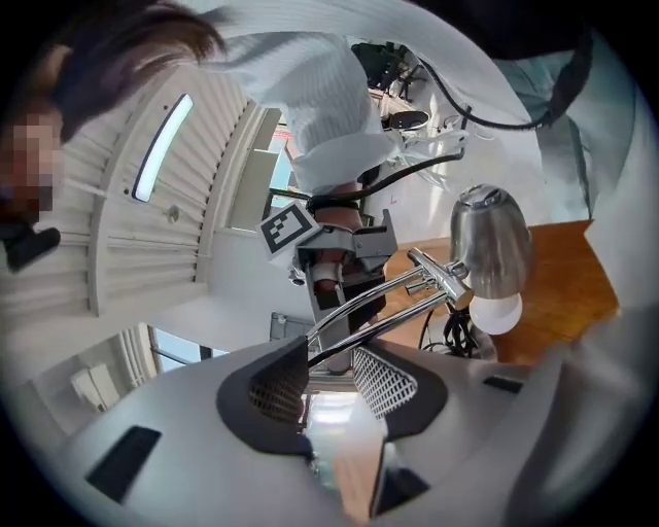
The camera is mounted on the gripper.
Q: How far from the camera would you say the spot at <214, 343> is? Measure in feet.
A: 8
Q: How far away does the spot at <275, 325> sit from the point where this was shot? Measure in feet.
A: 9
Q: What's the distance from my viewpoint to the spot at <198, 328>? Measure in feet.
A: 8
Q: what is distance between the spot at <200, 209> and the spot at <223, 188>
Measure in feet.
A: 2
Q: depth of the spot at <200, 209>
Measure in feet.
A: 7
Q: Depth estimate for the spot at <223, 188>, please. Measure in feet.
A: 8
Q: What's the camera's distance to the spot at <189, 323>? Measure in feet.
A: 8
